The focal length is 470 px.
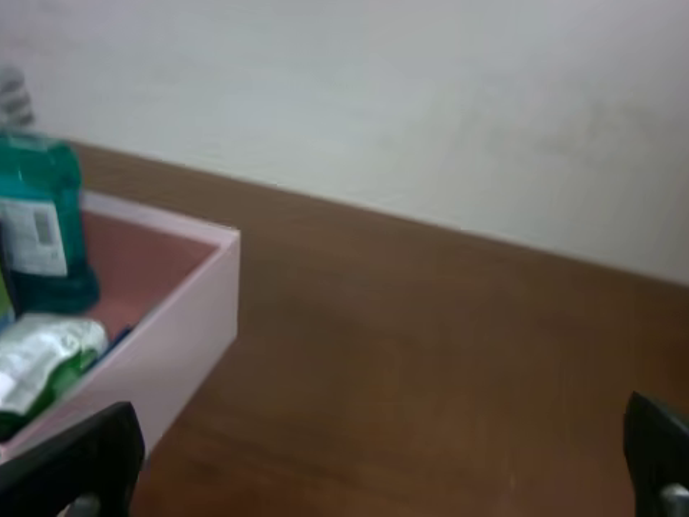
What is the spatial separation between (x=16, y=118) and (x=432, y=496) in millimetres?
341

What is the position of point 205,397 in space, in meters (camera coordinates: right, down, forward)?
(-0.092, 0.092, 0.315)

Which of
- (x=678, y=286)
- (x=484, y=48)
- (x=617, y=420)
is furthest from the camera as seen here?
(x=678, y=286)

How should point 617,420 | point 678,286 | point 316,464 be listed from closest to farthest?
point 316,464
point 617,420
point 678,286

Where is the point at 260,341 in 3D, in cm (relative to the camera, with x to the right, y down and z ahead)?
(-6.6, 6.5, 37.1)

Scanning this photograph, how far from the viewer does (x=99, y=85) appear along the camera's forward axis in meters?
0.637

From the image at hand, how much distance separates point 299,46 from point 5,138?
355 millimetres

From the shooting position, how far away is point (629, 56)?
48.1cm

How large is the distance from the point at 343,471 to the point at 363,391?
69 millimetres

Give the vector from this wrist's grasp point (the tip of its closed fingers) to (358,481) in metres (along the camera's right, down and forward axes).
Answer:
(0.004, 0.098, 0.181)

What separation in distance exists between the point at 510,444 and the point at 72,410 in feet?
0.866

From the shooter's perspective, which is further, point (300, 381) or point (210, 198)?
point (210, 198)

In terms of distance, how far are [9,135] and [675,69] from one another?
60.3 centimetres

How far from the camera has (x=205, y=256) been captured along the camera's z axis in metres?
0.339

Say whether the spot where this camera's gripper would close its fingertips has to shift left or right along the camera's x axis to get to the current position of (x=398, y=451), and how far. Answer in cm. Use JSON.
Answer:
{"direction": "right", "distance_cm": 3.1}

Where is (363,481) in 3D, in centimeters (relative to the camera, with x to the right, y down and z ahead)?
(1.2, 13.3, 27.6)

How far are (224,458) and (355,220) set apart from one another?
1.199ft

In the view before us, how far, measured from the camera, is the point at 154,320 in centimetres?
23.9

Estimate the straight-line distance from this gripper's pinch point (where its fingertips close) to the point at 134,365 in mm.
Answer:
173

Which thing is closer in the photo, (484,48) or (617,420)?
(617,420)

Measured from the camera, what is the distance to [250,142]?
2.055 feet

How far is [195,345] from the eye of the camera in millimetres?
299

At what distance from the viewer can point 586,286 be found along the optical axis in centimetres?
53.3

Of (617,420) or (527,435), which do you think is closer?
(527,435)

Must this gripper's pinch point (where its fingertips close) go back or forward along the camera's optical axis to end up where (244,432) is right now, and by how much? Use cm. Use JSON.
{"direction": "forward", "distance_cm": 19.9}

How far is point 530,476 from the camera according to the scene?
0.295 m

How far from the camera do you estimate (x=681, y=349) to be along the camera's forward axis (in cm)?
44.6
